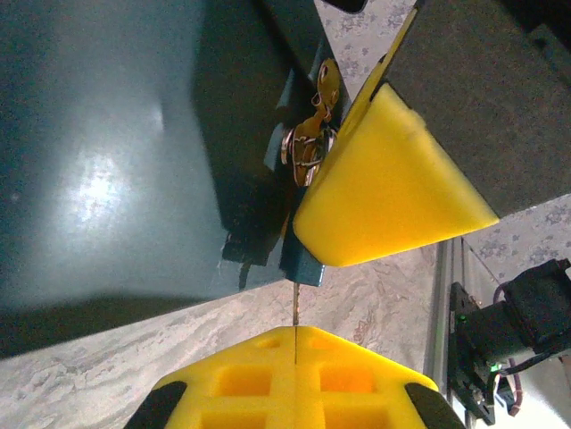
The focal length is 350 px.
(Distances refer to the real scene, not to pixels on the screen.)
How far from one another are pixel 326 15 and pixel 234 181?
686mm

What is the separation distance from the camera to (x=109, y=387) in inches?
6.29

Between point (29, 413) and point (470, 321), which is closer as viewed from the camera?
point (29, 413)

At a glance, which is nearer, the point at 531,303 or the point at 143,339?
the point at 143,339

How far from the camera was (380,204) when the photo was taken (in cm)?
6.6

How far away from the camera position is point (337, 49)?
656 mm

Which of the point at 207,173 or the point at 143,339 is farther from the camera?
the point at 143,339

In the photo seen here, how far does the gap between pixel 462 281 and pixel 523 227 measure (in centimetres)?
19.6

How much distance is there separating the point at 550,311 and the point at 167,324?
0.362 metres

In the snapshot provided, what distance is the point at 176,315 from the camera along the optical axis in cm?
20.3

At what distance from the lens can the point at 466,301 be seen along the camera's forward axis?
49.1 cm

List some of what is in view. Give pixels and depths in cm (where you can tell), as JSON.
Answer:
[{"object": "thin metal strip", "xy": [294, 305]}, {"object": "brass key", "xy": [327, 85]}, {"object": "small brass padlock", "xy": [302, 150], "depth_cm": 8.6}]

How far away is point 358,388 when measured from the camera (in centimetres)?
7.3

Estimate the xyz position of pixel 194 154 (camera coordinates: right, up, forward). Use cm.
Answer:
(-1.4, 1.0, 5.7)

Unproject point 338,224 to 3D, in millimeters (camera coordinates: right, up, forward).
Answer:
(11, -2, 73)

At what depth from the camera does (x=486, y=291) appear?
0.607 m

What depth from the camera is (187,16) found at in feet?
0.156

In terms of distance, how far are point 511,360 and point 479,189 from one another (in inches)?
19.41
